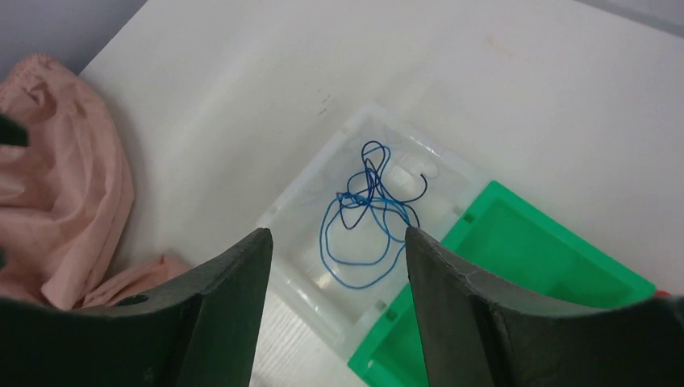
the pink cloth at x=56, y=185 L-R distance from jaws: 0.328 m to the left
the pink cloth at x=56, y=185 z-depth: 0.401 m
